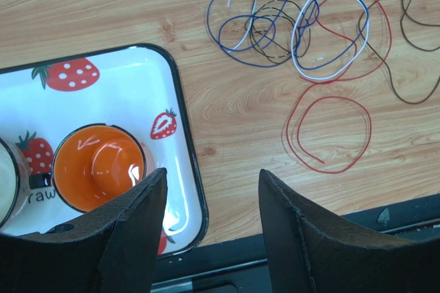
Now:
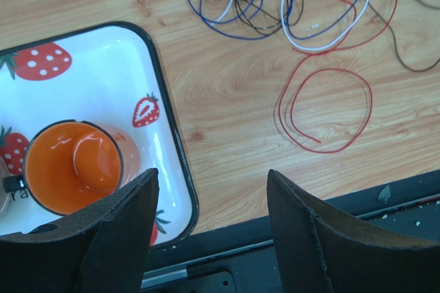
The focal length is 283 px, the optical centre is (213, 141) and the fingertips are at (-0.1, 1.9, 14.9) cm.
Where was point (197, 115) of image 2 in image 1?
[210, 131]
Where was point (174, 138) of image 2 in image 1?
[189, 151]
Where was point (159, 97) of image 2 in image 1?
[177, 112]
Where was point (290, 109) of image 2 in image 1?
[297, 131]
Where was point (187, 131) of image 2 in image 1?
[201, 145]
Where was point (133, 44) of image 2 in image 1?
[157, 63]
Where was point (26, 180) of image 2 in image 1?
[53, 178]
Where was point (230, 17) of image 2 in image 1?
[245, 46]
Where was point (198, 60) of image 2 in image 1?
[214, 82]
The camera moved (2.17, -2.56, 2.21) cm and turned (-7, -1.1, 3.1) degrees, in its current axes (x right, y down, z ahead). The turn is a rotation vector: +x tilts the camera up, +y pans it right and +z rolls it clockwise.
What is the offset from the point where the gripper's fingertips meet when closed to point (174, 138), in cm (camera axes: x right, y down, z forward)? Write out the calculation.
In image 1: (189, 151)
Lens distortion: small
Without the rotation = (189, 151) rotated by (7, 1.1, -3.1) degrees = (194, 118)
Shift in x = 194 - 174 = 20 px
Pixels from centre = 194 - 213 = -19 px
Depth = (focal length × move right - pixels from centre × move ahead) / shift = (283 × 2.17 - (-19) × 2.21) / 20 = (614.11 - (-41.99)) / 20 = 656.1 / 20 = 32.8 cm
Right of the camera = (x - centre x) × depth / focal length = (174 - 213) × 32.8 / 283 = -4.5 cm
Down from the camera = (y - centre y) × depth / focal length = (138 - 141) × 32.8 / 283 = -0.3 cm
From the fingertips = (right, down, depth) - fingertips = (-4.5, -0.3, 32.8) - (-0.1, 1.9, 14.9) = (-4.4, -2.2, 17.9) cm
Would closing now pinch that exact spot? no
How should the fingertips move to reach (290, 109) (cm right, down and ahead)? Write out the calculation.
In image 1: (297, 131)
Lens distortion: small
Without the rotation = (297, 131) rotated by (7, 1.1, -3.1) degrees = (302, 91)
Shift in y = 91 - 109 = -18 px
Pixels from centre = 91 - 141 = -50 px
Depth = (focal length × move down - pixels from centre × move ahead) / shift = (283 × (-2.56) - (-50) × 2.21) / (-18) = (-724.48 - (-110.5)) / (-18) = -613.98 / (-18) = 34.1 cm
Right of the camera = (x - centre x) × depth / focal length = (290 - 213) × 34.1 / 283 = 9.3 cm
Down from the camera = (y - centre y) × depth / focal length = (109 - 141) × 34.1 / 283 = -3.9 cm
From the fingertips = (right, down, depth) - fingertips = (9.3, -3.9, 34.1) - (-0.1, 1.9, 14.9) = (9.4, -5.8, 19.2) cm
Would closing now pinch that exact spot? no
